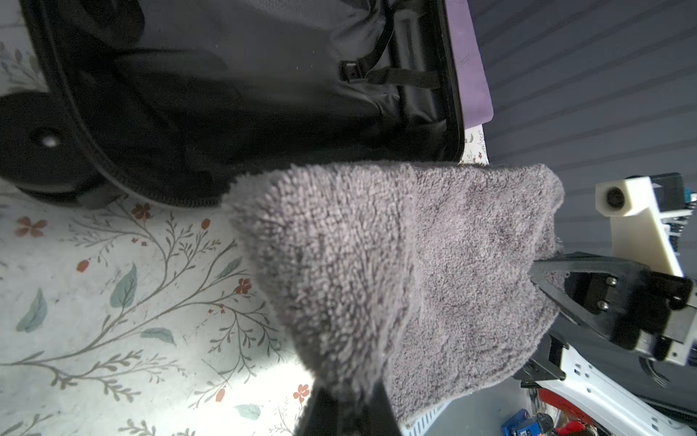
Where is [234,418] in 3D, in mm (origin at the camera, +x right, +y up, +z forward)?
(-108, -177, 231)

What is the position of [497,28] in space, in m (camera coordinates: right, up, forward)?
(0.376, 0.450, 0.618)

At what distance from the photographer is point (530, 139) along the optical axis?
1.975 ft

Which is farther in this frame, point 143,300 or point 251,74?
point 251,74

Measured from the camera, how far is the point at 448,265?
193mm

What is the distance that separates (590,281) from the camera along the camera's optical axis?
23.2 centimetres

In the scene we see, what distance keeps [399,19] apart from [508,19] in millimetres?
486

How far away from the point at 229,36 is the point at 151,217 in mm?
174

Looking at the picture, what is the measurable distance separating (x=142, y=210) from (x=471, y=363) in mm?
291

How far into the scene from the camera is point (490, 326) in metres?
0.211

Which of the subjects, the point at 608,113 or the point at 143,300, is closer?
the point at 143,300

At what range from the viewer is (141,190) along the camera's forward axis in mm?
123

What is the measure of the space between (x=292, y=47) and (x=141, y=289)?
0.266 meters

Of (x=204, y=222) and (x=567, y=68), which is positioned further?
(x=567, y=68)

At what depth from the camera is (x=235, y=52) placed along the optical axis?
23.7cm

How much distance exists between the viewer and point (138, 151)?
0.145 meters

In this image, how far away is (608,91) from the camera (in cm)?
49.0
